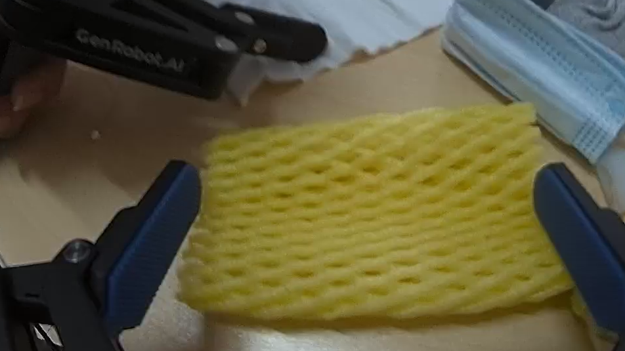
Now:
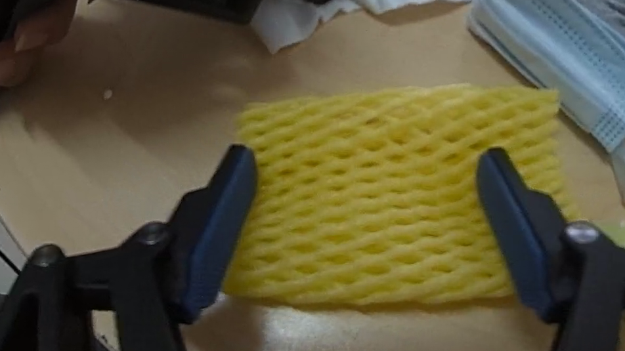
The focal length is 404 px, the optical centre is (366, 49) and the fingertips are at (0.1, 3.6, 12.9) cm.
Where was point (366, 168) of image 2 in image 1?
[338, 200]
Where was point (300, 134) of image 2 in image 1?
[271, 166]
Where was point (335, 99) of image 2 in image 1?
[307, 129]
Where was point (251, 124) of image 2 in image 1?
[220, 152]
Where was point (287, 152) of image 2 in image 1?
[257, 182]
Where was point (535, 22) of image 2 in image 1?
[505, 37]
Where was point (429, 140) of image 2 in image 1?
[402, 166]
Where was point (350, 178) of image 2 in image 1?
[322, 211]
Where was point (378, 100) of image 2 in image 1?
[350, 130]
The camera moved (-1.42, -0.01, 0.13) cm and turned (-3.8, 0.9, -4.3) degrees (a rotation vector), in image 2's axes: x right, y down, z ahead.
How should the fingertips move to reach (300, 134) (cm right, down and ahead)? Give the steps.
Same point in image 1: (271, 166)
Lens distortion: small
Without the rotation = (271, 166) rotated by (3.8, -0.9, 4.3) degrees = (258, 130)
Parallax in x = 258 - 300 = -42 px
Pixels from centre = 258 - 366 = -108 px
Depth = (focal length * move right - pixels from centre * move ahead) / parallax = (404 * (-1.42) - (-108) * 0.13) / (-42) = (-573.68 - (-14.04)) / (-42) = -559.64 / (-42) = 13.3 cm
Right of the camera = (x - centre x) * depth / focal length = (300 - 366) * 13.3 / 404 = -2.2 cm
Down from the camera = (y - centre y) * depth / focal length = (134 - 49) * 13.3 / 404 = 2.8 cm
From the fingertips = (right, down, depth) - fingertips = (-2.2, 2.8, 13.3) - (0.1, 3.6, 12.9) = (-2.3, -0.8, 0.4) cm
Is that point where the fingertips would close? maybe
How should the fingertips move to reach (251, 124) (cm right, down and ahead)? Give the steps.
Same point in image 1: (220, 152)
Lens distortion: too large to triangulate
Depth by eye ~ 12.6 cm
Right of the camera ~ -3.7 cm
Down from the camera ~ 2.5 cm
From the fingertips = (right, down, depth) - fingertips = (-3.7, 2.5, 12.6) - (0.1, 3.6, 12.9) = (-3.8, -1.1, -0.3) cm
Is that point where the fingertips would close? maybe
